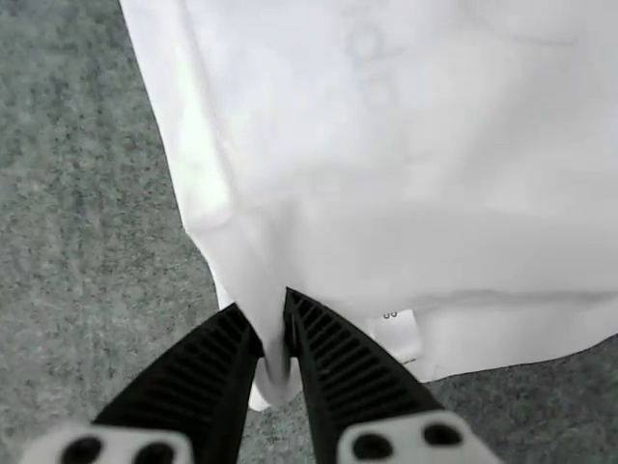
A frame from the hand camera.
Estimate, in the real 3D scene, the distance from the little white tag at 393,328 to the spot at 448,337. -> approximately 0.020 meters
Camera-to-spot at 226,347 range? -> approximately 0.103 meters
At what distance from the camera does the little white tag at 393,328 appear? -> approximately 0.153 meters
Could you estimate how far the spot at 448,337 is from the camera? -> approximately 0.153 meters
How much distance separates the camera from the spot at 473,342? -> approximately 0.153 meters
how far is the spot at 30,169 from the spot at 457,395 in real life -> approximately 0.179 meters
